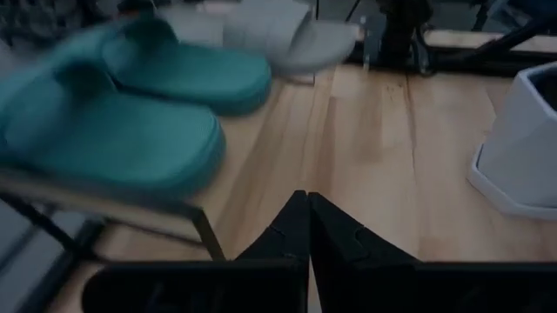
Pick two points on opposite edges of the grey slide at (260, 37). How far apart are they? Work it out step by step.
Actual size: about 20.9 cm
Opposite edges: (178, 37), (355, 37)
Apparent size = 355 - 178 = 177 px
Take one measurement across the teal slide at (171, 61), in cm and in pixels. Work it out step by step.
Actual size: about 16.2 cm
Opposite edges: (99, 43), (270, 87)
Apparent size = sqrt((270 - 99)^2 + (87 - 43)^2) = 177 px
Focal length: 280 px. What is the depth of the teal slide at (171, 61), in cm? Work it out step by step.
Distance from the camera = focal length * actual size / apparent size = 280 * 16.2 / 177 = 25.6 cm
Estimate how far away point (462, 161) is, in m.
0.41
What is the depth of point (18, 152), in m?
0.21
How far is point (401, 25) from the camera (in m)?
0.53
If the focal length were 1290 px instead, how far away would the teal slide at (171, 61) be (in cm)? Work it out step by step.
Distance from the camera = focal length * actual size / apparent size = 1290 * 16.2 / 177 = 118.1 cm
